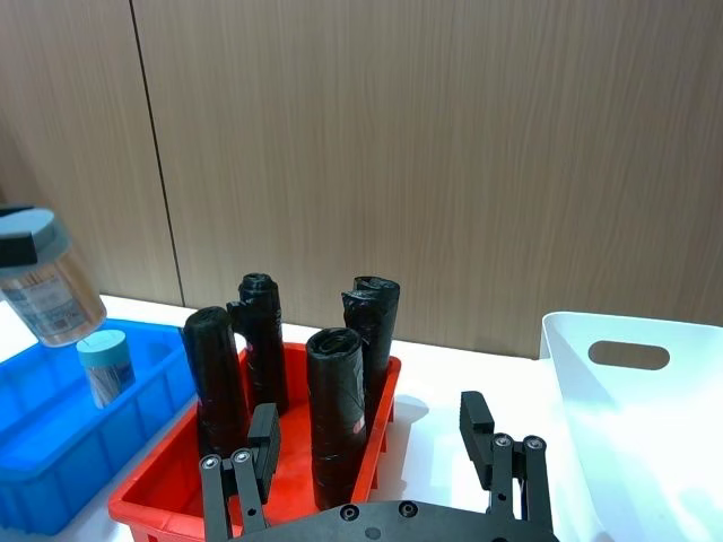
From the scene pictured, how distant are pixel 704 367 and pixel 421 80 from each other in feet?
1.414

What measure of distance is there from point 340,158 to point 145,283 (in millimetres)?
433

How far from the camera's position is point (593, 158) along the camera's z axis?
493mm

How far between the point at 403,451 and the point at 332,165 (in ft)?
1.195

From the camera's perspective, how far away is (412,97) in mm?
532

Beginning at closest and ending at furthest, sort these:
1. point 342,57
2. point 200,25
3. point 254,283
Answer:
point 254,283 → point 342,57 → point 200,25

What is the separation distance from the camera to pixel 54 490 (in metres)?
0.352

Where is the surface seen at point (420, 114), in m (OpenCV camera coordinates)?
(0.074, -0.190, 0.536)

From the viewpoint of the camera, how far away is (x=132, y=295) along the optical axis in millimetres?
794

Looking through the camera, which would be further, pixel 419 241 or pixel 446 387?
pixel 419 241

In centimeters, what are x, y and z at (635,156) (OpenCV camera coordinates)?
(29.9, -12.5, 47.9)

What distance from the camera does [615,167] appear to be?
19.26 inches

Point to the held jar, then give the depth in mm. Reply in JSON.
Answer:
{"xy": [45, 288], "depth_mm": 279}

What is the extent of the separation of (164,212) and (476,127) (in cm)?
49.3

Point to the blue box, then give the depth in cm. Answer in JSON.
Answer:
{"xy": [45, 475], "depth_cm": 34.0}

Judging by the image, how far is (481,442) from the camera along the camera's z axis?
14.2 cm

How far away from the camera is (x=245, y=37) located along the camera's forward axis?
57.2cm

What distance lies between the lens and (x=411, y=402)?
0.524m

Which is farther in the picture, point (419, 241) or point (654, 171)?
point (419, 241)
